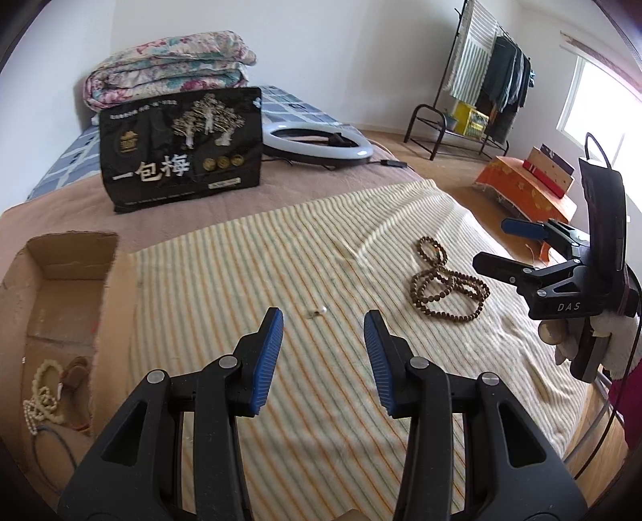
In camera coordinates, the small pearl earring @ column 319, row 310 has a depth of 219 millimetres.
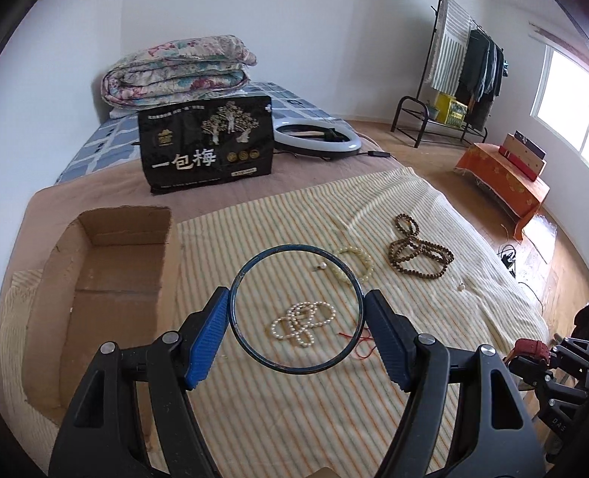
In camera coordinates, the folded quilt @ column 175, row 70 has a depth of 725 millimetres.
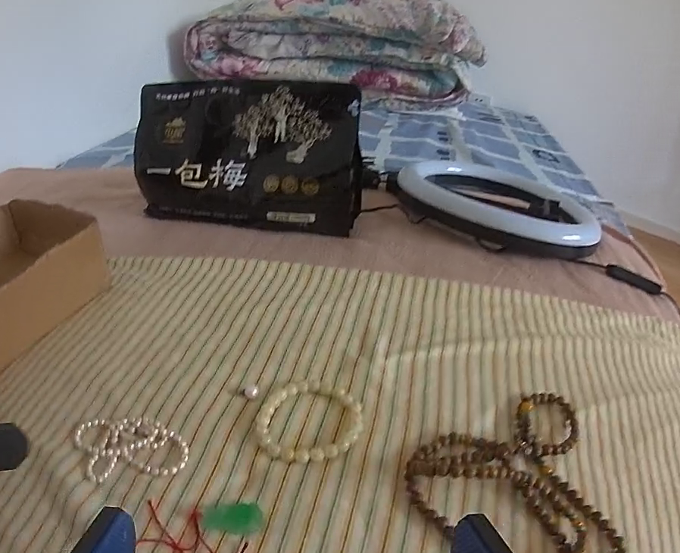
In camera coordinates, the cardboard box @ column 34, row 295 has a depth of 285 millimetres.
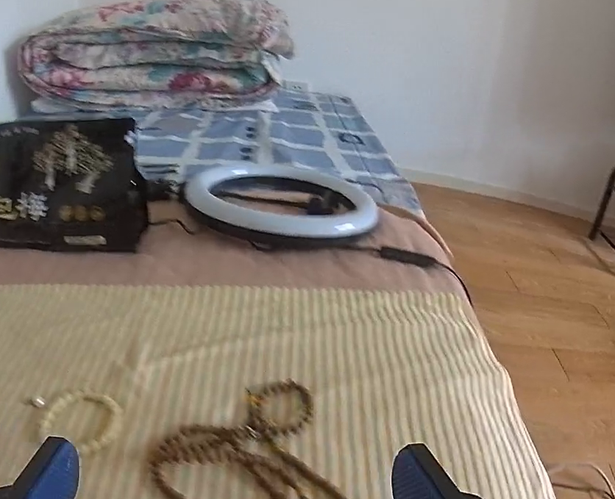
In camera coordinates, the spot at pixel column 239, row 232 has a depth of 502 millimetres.
